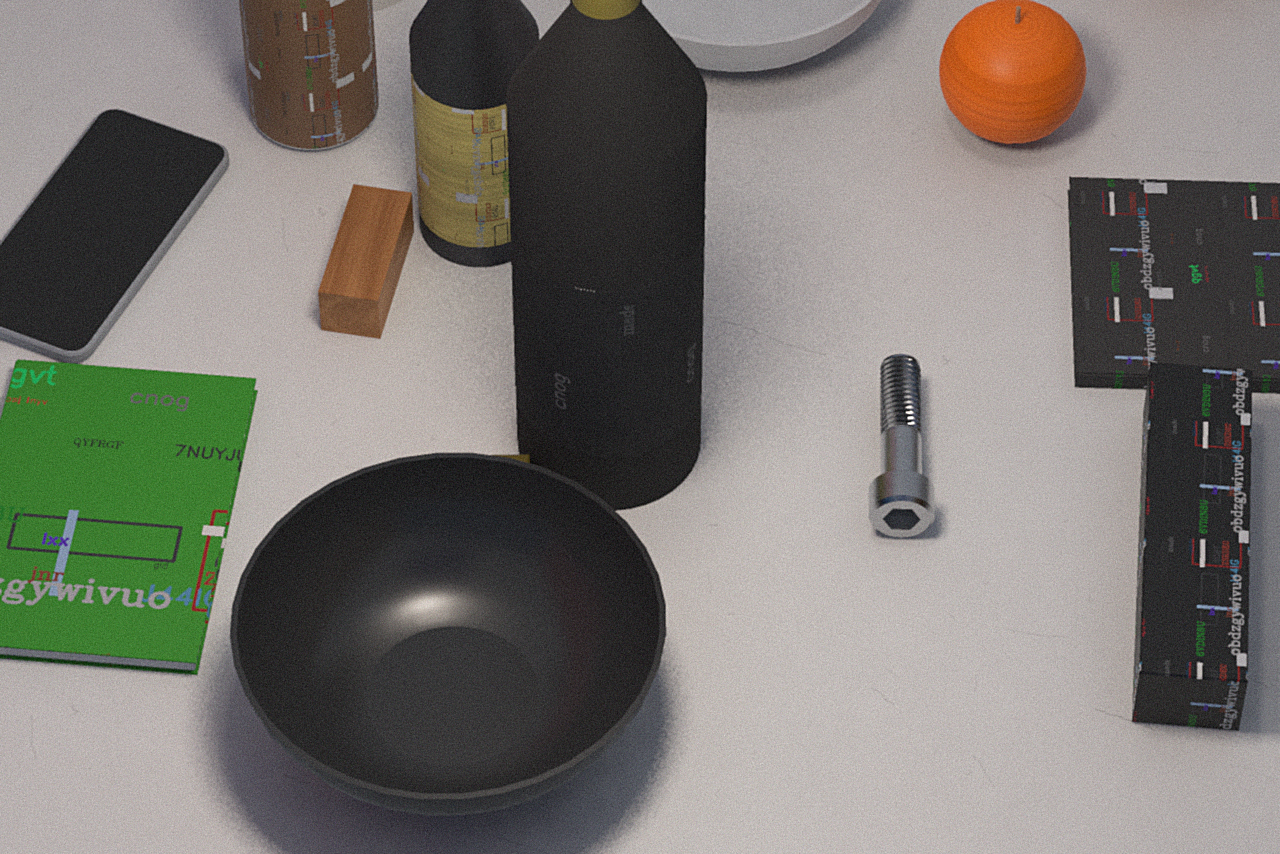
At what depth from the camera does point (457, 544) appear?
6.426ft

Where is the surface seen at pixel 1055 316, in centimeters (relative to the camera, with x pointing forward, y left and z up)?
(207.8, -20.4, 5.4)

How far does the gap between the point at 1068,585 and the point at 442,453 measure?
0.977ft

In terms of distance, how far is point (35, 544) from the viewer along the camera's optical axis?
6.474 ft

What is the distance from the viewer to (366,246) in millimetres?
2069

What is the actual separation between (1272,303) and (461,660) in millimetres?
445

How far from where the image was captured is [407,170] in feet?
7.025

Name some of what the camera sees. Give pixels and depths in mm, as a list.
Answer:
- bolt (901,454): 1989 mm
- block (366,261): 2063 mm

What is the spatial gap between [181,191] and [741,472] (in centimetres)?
32.8

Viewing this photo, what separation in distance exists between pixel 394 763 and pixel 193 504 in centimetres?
17.6

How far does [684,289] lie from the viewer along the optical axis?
1.904 m

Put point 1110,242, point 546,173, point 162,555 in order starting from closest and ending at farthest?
point 546,173
point 162,555
point 1110,242

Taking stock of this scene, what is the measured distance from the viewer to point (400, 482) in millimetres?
1947

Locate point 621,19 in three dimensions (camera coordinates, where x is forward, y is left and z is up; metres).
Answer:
(1.794, 0.008, 0.173)

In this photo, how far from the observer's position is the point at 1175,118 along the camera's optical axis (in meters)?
2.165

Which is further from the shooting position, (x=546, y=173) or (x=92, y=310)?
(x=92, y=310)

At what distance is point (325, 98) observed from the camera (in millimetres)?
2118

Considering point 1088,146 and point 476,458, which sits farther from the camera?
point 1088,146
